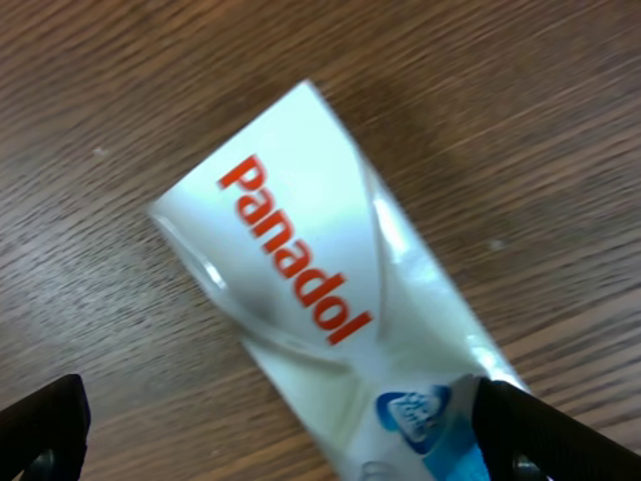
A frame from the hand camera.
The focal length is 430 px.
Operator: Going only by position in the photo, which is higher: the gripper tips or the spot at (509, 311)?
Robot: the spot at (509, 311)
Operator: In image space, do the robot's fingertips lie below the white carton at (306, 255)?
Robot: yes
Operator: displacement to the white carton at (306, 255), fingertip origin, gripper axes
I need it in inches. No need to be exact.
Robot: 0in to the right, then 1in up, then 1in forward
